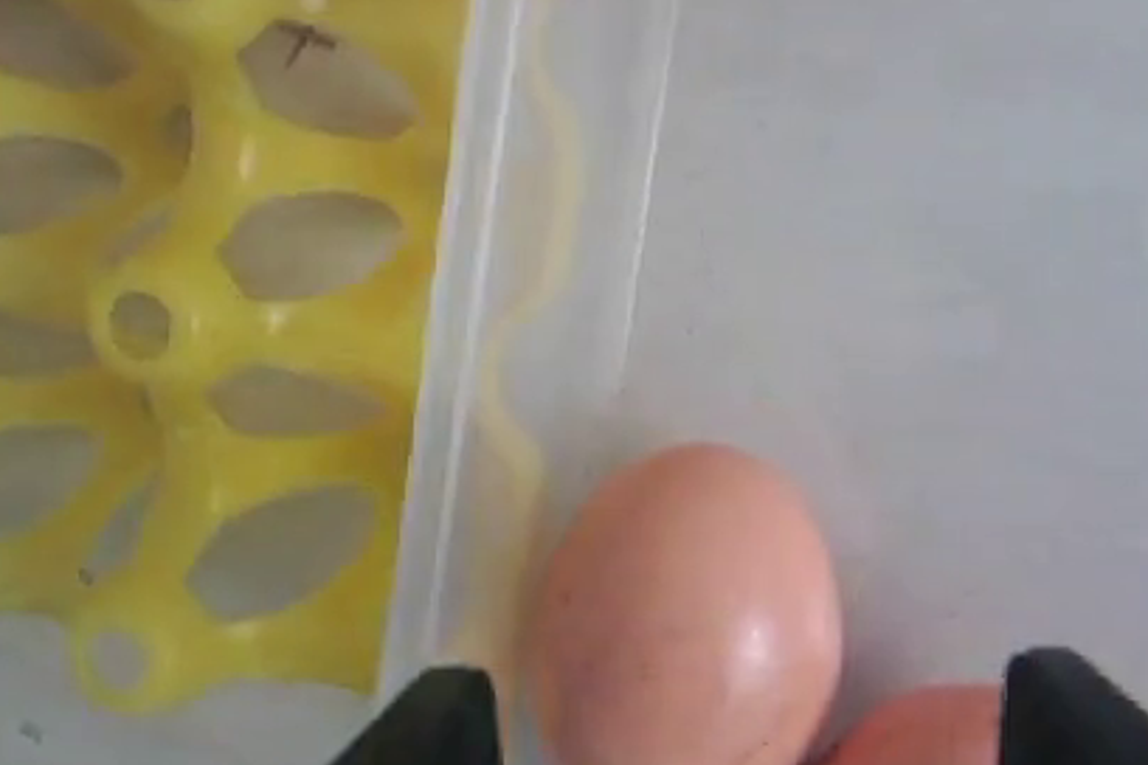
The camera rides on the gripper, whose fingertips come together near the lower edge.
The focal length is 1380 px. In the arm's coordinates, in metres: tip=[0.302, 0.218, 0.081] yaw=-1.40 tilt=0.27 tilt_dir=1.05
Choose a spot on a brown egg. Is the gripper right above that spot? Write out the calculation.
Brown egg: pixel (682, 653)
Going straight down, the gripper lands at: (861, 477)
Gap right in the image ≈ -0.019 m
Gap up in the image ≈ -0.014 m
Image right, in the arm's axes = (cos(yaw), sin(yaw)) = (cos(-1.40), sin(-1.40)) = (0.170, -0.985)
Image up, in the arm's axes = (-sin(yaw), cos(yaw)) = (0.985, 0.170)
Move = gap right × image right + gap up × image up = -0.019 × (0.170, -0.985) + (-0.014) × (0.985, 0.170) = (-0.017, 0.016) m
New position = tip + move = (0.302, 0.218) + (-0.017, 0.016) = (0.285, 0.234) m
Length of the move = √((-0.017)² + 0.016²) = 0.023 m
Lined up (within 0.02 m)? 0.023 ≥ 0.02, so no
